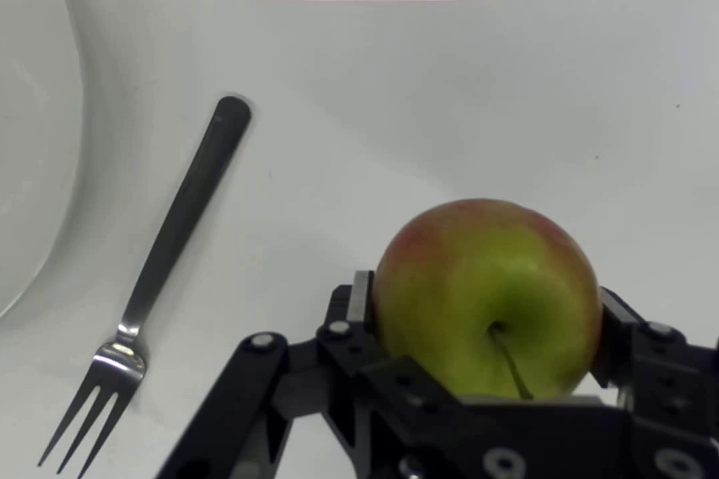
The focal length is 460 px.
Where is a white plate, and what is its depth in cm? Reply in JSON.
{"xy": [17, 199], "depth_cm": 19.2}
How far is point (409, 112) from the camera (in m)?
0.21
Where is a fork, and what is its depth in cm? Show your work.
Pixel: (178, 220)
Endpoints: (81, 440), (248, 105)
Span in pixels = sqrt((248 - 81)^2 + (440 - 105)^2) = 374 px
Physical span ≈ 18.8 cm
Depth = focal length * physical span / span in pixels = 460 * 18.8 / 374 = 23.1 cm
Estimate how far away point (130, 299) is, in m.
0.21
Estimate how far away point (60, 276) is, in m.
0.22
